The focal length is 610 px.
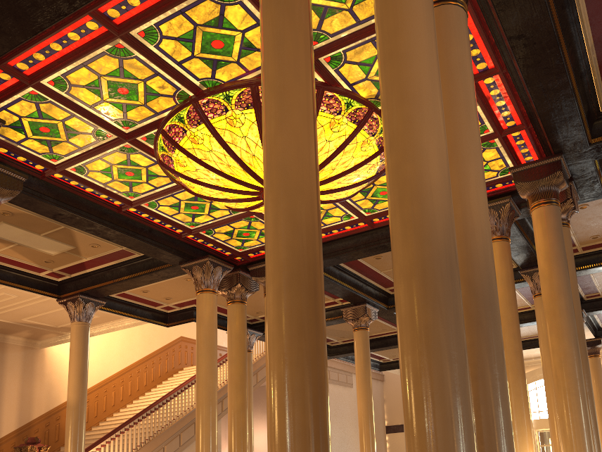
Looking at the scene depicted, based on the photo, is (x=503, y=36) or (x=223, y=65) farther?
(x=223, y=65)

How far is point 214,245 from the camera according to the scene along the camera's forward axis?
10598 mm

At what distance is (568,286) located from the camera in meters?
7.31

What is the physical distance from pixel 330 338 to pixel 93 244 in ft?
28.9

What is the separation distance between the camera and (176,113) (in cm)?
701

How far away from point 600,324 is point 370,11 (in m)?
15.1

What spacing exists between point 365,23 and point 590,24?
218cm

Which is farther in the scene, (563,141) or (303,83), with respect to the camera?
(563,141)

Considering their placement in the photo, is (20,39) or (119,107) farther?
(119,107)

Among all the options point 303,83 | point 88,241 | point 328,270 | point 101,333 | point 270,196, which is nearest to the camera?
point 270,196

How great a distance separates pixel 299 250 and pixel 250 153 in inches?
146

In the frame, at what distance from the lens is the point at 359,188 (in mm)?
8356

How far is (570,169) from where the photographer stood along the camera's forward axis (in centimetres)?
810

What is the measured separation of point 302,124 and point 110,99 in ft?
12.1

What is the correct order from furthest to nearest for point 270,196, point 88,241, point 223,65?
point 88,241
point 223,65
point 270,196

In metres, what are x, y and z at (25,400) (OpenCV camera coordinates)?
(-7.22, 4.60, 16.00)

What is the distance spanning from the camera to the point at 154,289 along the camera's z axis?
42.1 ft

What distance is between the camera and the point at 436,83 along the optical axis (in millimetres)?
3573

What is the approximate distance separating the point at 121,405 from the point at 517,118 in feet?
50.0

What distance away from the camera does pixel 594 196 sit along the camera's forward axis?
8878mm

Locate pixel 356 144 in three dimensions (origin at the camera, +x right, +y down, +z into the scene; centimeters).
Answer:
(64, -91, 732)

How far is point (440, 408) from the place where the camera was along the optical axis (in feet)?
9.19

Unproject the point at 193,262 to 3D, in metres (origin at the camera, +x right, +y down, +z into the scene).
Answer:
(-1.81, 0.62, 10.51)
